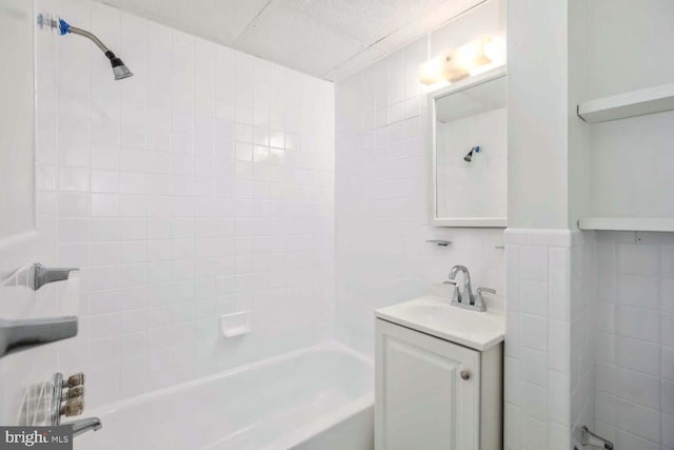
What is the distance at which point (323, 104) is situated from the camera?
7.76ft

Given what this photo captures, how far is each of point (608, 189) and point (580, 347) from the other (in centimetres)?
59

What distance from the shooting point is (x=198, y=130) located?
183cm

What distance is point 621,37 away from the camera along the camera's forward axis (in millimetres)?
1062

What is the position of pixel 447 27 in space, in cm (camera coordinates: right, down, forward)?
(62, -110, 167)

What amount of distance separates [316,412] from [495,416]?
1272mm

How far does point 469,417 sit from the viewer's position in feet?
3.66

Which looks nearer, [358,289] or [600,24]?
[600,24]

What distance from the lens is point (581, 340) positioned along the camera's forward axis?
3.59 ft

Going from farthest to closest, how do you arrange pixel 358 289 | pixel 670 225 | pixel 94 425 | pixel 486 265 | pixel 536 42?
pixel 358 289
pixel 486 265
pixel 536 42
pixel 670 225
pixel 94 425

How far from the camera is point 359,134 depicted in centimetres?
221

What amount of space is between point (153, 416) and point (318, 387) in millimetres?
1048

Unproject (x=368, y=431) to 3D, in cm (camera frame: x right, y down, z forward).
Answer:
(16, 109, 158)

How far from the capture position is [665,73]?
0.99 m

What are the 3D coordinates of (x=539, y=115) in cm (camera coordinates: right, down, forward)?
(72, -39, 107)

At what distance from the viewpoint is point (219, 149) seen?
1901 millimetres

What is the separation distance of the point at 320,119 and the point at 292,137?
0.31m

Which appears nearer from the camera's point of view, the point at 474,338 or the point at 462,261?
the point at 474,338

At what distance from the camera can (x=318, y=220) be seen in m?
2.35

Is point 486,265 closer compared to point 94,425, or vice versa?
point 94,425

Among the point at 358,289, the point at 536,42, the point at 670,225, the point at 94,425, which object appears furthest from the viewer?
the point at 358,289

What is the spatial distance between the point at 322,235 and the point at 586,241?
5.36 ft

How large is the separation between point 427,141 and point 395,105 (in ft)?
1.24
